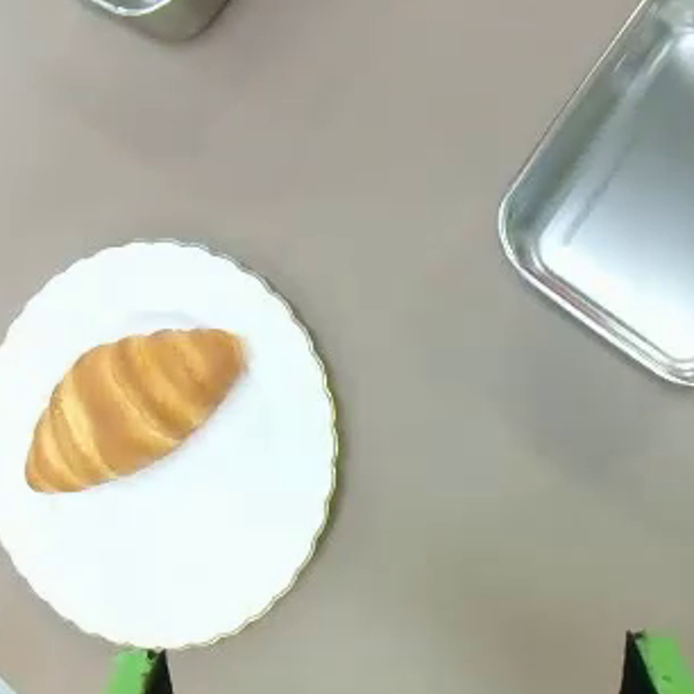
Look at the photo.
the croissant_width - 0.065 m
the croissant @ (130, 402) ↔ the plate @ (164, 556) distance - 0.084 m
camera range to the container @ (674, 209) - 0.373 m
